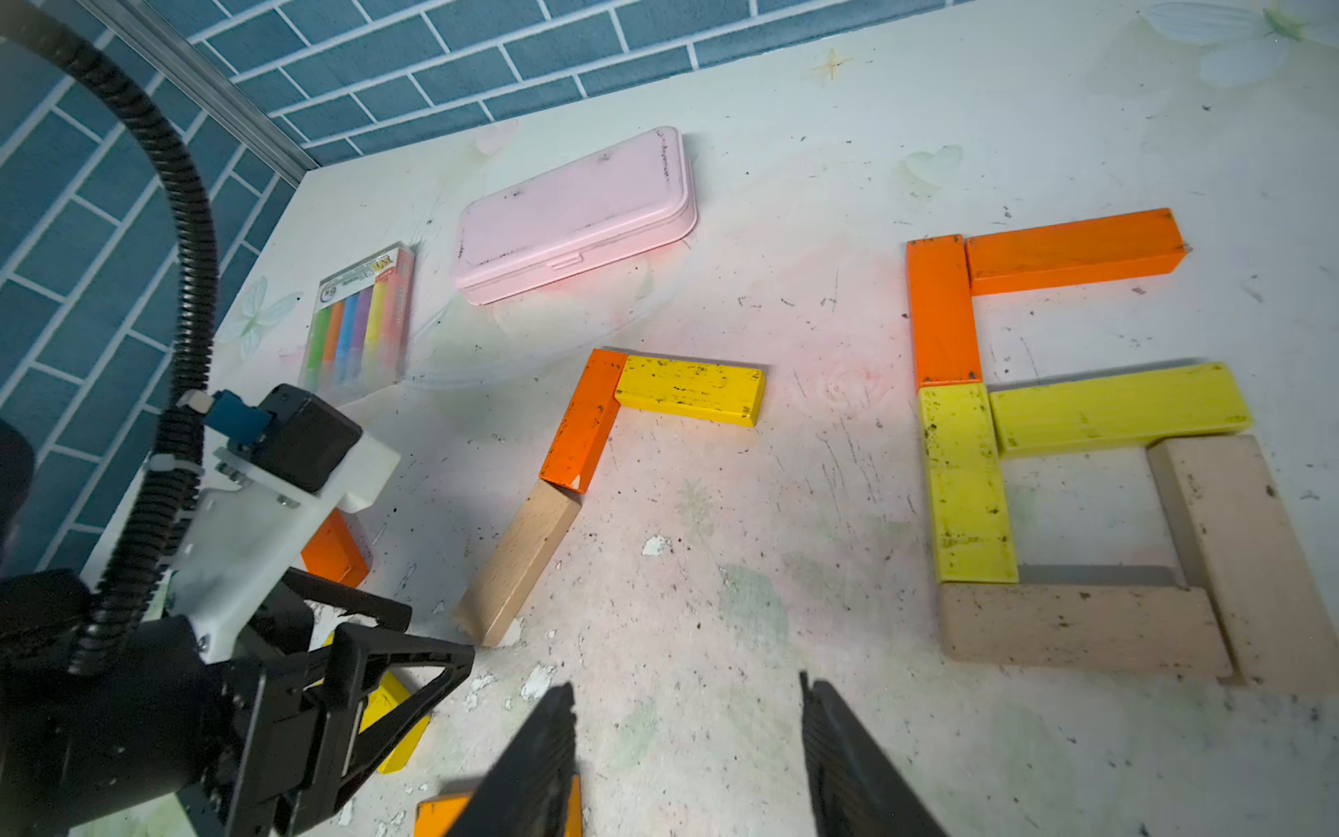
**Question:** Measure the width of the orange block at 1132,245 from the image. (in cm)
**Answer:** Roughly 3.1 centimetres.

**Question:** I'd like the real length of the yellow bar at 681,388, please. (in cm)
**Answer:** That's around 9.1 centimetres.

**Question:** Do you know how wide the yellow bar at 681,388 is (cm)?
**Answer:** Maybe 3.2 centimetres.

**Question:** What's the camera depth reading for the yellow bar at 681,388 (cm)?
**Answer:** About 28.5 centimetres from the camera.

